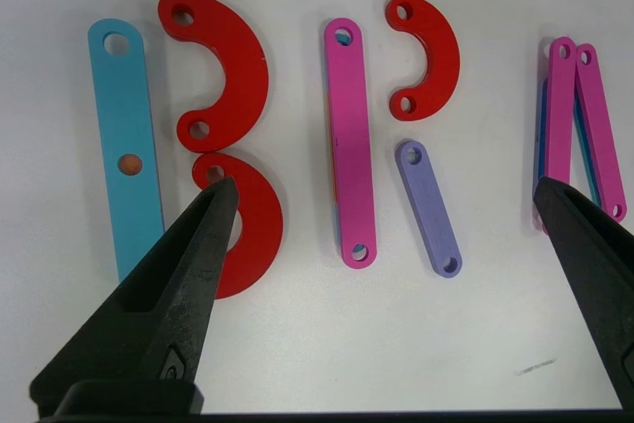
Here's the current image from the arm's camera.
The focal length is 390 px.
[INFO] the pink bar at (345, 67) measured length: 13 cm
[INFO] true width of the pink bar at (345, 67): 2 cm
